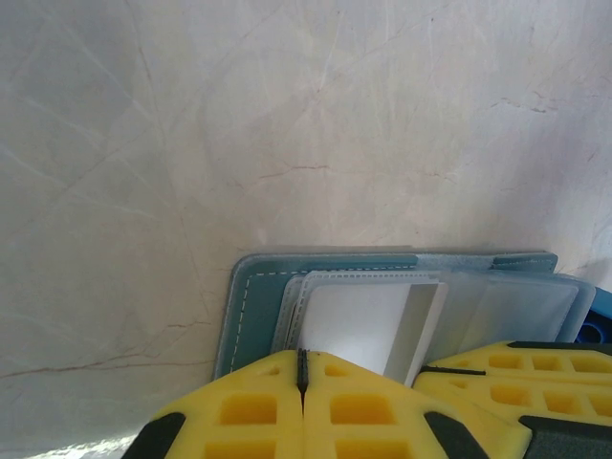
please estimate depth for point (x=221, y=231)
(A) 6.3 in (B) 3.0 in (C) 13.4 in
(B) 3.0 in
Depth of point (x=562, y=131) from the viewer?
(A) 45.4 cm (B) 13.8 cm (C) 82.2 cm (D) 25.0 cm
(B) 13.8 cm
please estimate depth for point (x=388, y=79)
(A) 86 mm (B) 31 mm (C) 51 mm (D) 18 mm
(A) 86 mm
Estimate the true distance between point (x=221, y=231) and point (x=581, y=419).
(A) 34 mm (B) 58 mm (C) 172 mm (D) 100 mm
(D) 100 mm
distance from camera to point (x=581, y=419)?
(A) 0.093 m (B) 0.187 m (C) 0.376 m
(A) 0.093 m
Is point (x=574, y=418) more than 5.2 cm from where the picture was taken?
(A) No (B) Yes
(B) Yes
